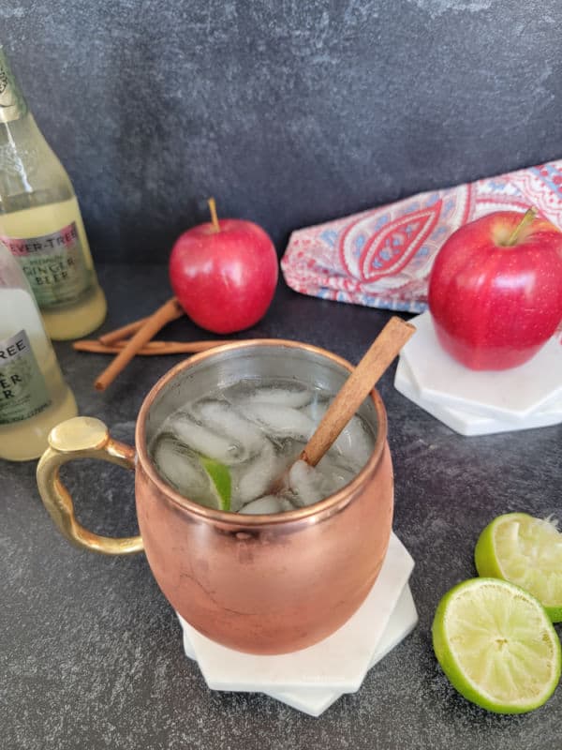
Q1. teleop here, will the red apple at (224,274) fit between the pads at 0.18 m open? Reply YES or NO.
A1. YES

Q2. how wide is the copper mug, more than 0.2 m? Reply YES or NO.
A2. NO

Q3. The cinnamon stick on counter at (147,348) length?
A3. 0.097 m

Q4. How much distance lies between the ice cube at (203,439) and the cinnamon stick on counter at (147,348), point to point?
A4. 0.202 m

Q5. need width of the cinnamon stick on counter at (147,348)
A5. 0.008 m

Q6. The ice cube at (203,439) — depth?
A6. 0.325 m

